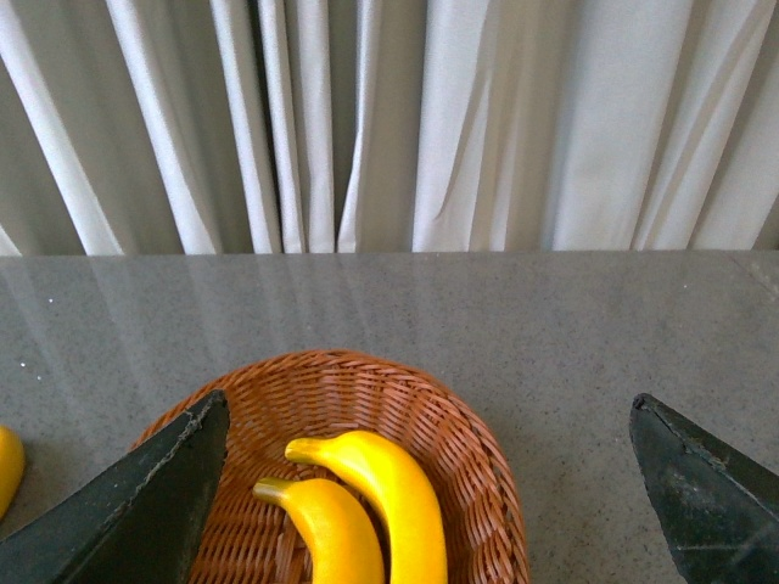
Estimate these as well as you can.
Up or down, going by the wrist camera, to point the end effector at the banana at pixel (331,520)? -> Down.
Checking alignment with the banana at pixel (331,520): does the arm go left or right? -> Left.
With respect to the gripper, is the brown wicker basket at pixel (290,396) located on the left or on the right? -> Left.
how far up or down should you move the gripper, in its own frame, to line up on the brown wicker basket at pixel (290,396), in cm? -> Down: 18.0 centimeters.
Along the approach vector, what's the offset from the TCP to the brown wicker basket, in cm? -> Approximately 20.6 centimeters.
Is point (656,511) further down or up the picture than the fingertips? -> Down.
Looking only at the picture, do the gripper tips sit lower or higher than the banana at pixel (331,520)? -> Higher.
